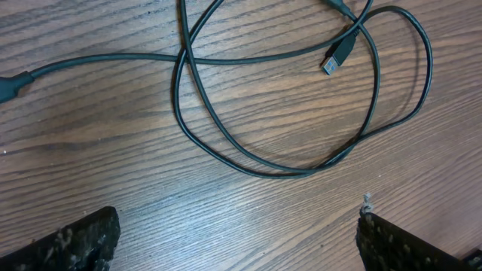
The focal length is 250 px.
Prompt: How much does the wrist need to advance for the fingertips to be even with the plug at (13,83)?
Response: approximately 7.8 cm

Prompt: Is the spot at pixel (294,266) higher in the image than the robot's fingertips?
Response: no

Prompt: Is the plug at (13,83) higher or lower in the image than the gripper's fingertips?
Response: higher

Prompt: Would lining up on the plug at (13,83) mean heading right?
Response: no

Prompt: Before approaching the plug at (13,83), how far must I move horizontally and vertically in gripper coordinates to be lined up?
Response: 14.0 cm to the left; 3.6 cm up

